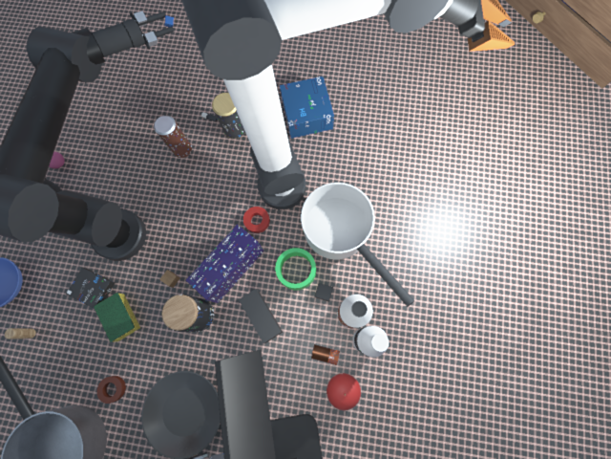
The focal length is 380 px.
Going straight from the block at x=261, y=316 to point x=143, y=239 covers 36.7 cm.
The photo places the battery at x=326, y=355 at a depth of 87.3 cm.
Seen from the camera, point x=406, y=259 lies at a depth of 95.7 cm.
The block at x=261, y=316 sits 88.7 cm from the camera.
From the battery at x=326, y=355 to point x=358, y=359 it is 8.4 cm.
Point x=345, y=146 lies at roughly 104.2 cm from the camera.
